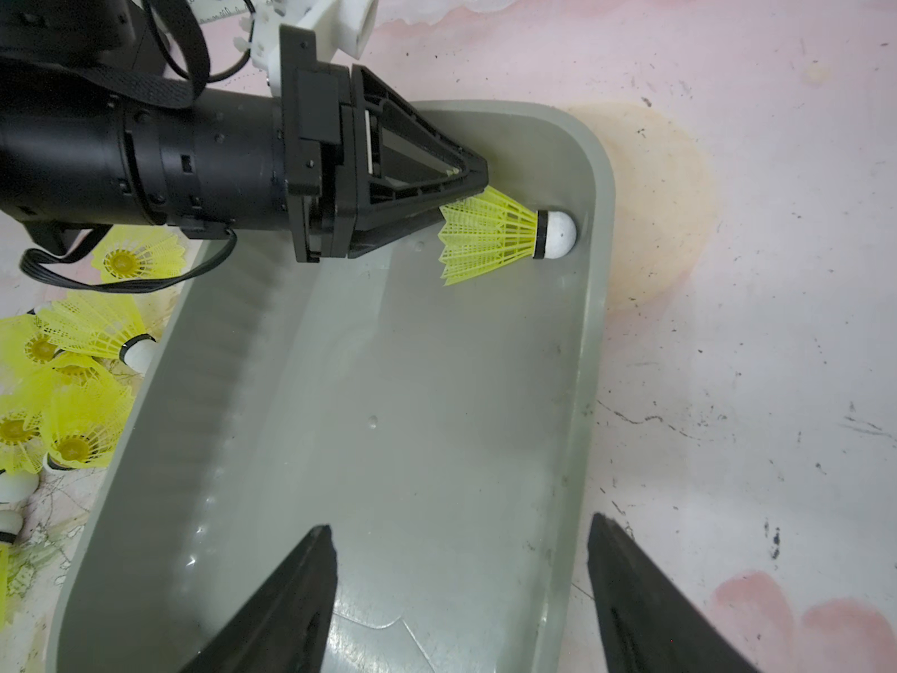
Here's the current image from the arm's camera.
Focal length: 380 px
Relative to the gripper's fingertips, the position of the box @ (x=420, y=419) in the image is higher.
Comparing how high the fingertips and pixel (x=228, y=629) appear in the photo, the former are higher.
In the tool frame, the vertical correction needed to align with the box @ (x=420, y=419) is 6.2cm down.
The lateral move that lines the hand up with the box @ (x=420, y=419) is 2.5cm to the left.
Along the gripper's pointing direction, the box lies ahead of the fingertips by 12.2cm.
